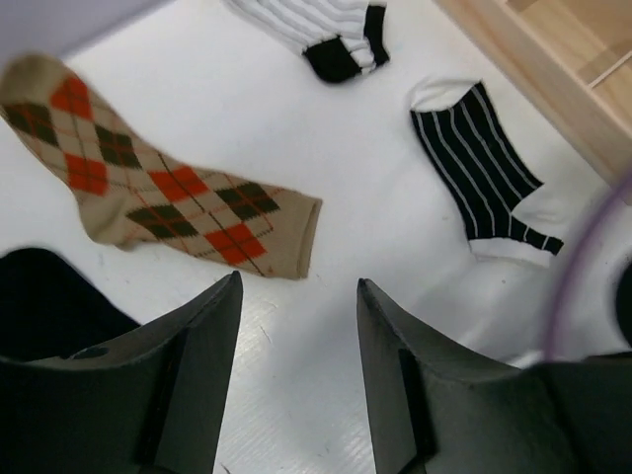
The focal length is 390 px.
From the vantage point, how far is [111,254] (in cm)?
32.8

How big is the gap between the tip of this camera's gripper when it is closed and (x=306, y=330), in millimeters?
184

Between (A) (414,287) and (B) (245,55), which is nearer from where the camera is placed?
(A) (414,287)

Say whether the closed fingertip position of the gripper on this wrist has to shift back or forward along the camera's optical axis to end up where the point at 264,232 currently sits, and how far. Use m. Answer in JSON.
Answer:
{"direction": "forward", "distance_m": 0.181}

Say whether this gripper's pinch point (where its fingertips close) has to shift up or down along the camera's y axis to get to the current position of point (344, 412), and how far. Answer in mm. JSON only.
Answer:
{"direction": "down", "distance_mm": 122}

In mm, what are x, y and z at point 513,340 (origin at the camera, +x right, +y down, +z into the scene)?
(171, 87, 331)

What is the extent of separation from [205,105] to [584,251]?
377mm

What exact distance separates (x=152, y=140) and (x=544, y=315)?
385 mm

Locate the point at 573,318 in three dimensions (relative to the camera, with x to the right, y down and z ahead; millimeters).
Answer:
(228, 70, 338)

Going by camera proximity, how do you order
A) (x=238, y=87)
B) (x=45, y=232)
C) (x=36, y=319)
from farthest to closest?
1. (x=238, y=87)
2. (x=45, y=232)
3. (x=36, y=319)

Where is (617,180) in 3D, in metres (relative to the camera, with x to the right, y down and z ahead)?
(0.286, -0.056, 0.361)

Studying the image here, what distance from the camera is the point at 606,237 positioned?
356 millimetres

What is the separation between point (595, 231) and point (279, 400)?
1.065 feet

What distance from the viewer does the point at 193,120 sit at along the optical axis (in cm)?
35.9

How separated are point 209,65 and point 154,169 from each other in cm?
11.9

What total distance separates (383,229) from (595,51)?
30.1 centimetres

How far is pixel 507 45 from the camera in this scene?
1.212ft

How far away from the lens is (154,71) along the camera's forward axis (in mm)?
368

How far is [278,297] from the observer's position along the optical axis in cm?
32.8

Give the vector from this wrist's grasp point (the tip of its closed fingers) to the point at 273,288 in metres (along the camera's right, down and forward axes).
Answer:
(-0.029, 0.024, 0.180)

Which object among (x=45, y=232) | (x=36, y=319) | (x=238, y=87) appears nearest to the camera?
(x=36, y=319)

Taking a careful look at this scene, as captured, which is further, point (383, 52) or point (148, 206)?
point (383, 52)

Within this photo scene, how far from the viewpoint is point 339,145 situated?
362mm

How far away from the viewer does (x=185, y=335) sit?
0.289ft

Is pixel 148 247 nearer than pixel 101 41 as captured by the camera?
Yes

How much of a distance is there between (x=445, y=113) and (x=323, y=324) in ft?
0.741

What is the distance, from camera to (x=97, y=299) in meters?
0.316
